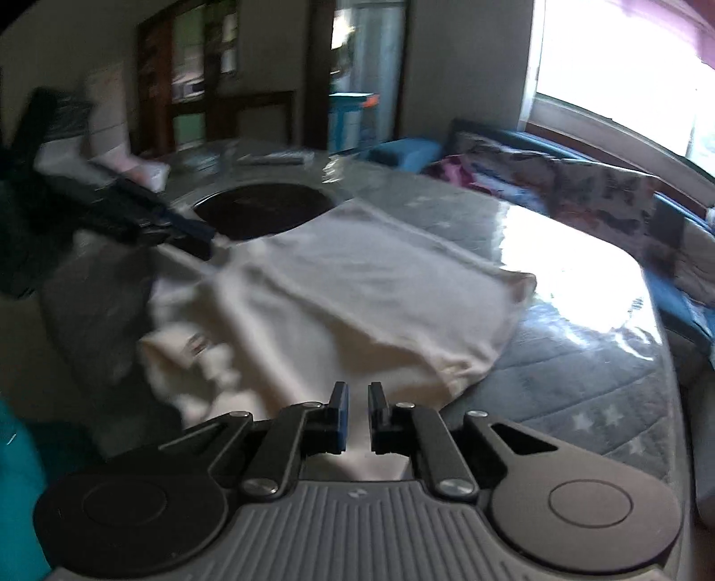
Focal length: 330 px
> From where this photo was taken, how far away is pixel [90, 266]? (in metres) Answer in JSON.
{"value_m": 0.334}
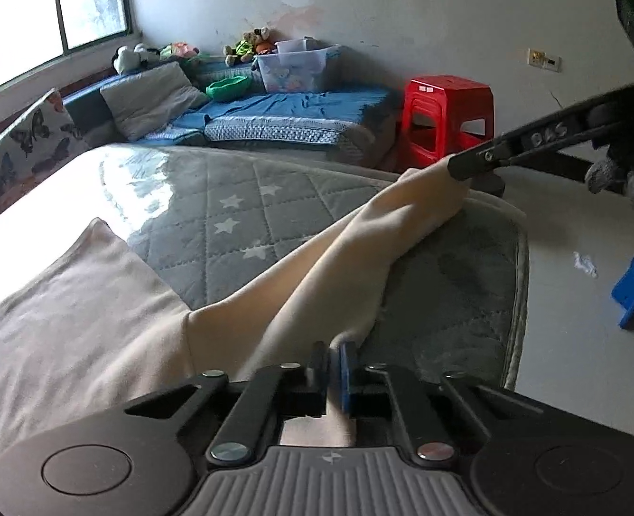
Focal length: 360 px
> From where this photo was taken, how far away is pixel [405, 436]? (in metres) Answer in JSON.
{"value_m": 0.068}
